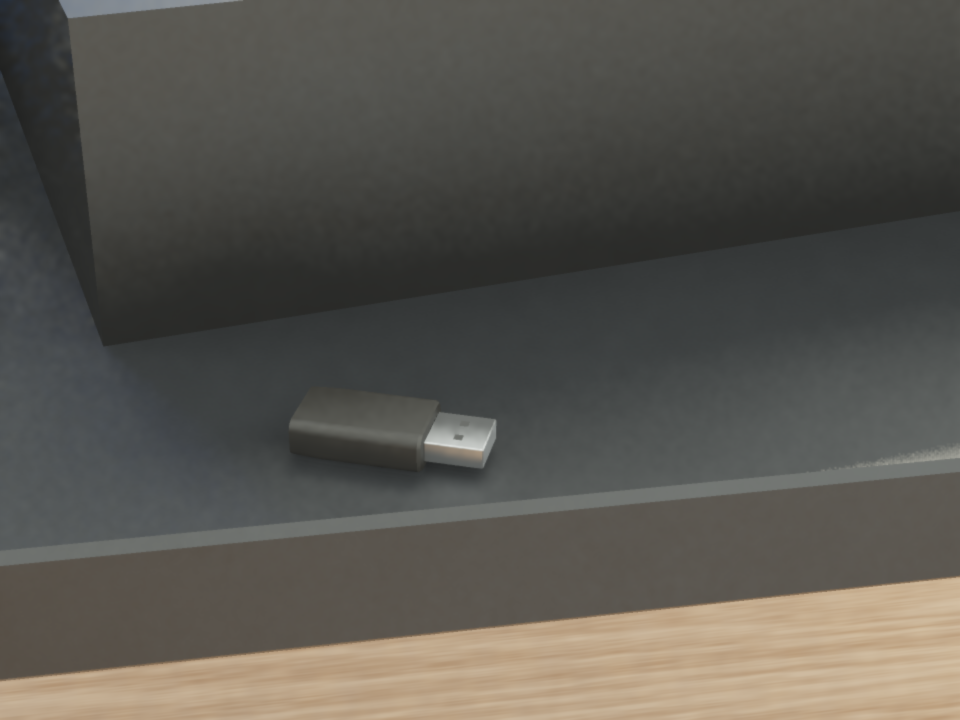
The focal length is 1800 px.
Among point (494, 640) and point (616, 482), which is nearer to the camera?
point (616, 482)

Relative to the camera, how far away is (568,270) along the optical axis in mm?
429

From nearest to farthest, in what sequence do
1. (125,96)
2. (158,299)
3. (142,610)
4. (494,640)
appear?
(142,610), (125,96), (158,299), (494,640)

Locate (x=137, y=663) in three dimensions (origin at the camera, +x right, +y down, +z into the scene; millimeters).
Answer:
(-66, 58, 345)

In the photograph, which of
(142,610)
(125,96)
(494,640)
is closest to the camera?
(142,610)

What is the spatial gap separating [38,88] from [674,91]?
0.155 m

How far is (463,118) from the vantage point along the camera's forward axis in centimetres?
40.1

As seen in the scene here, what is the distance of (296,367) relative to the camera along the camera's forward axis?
389 mm

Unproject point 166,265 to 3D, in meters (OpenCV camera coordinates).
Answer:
(-0.068, -0.021, 0.392)

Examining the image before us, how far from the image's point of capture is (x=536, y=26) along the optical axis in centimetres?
39.6

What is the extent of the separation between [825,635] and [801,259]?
1.113 metres

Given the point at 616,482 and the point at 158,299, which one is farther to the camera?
the point at 158,299

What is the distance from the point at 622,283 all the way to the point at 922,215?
3.47 inches

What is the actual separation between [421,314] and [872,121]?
12.3 centimetres

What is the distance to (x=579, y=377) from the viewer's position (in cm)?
38.6

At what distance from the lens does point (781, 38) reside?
16.52 inches

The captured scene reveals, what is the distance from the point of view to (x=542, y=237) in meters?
0.423

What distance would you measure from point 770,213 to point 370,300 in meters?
0.103

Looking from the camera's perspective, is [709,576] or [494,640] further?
[494,640]

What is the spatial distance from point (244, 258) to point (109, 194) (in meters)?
0.034

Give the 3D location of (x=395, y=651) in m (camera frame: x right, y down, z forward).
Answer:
(-0.069, 0.239, 1.477)

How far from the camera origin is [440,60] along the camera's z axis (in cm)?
39.2

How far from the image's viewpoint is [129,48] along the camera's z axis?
367 mm
